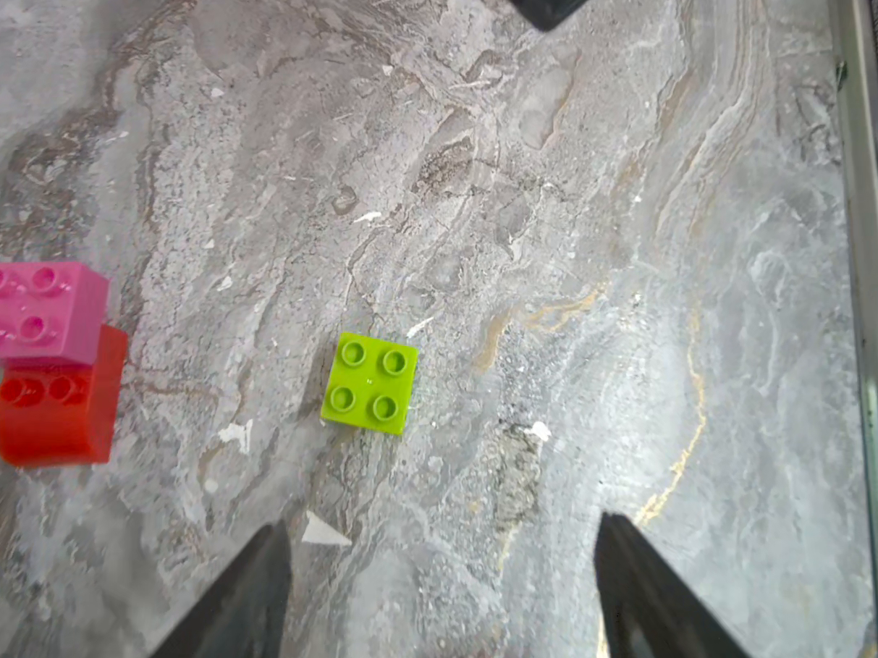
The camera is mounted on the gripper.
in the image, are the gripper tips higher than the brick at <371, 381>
no
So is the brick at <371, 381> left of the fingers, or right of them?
left
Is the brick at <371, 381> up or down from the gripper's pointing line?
down
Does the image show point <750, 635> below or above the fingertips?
below
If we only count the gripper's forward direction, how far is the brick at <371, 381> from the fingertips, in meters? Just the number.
0.090
